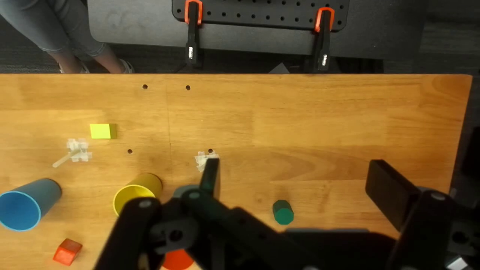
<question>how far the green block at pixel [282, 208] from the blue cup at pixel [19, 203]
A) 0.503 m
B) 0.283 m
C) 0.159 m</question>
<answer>A</answer>
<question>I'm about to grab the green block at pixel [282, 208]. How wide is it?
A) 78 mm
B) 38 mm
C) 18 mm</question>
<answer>B</answer>
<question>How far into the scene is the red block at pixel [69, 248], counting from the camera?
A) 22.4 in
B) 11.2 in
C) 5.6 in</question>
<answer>A</answer>
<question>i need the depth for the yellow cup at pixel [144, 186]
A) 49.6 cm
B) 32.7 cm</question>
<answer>A</answer>
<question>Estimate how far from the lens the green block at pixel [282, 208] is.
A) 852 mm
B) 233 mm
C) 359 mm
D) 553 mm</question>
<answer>D</answer>
